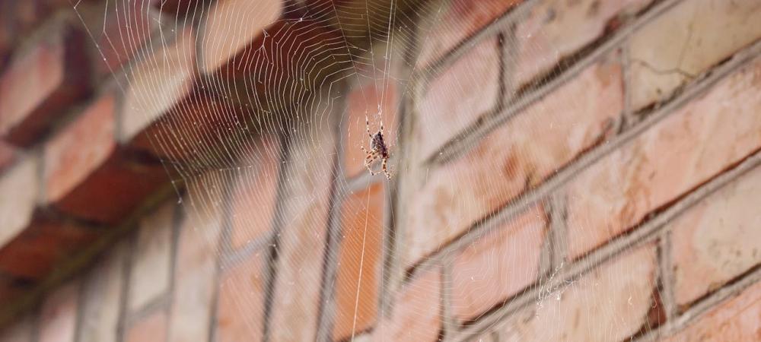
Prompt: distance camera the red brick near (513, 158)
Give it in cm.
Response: 147 cm.

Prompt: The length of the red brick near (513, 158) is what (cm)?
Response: 23 cm.

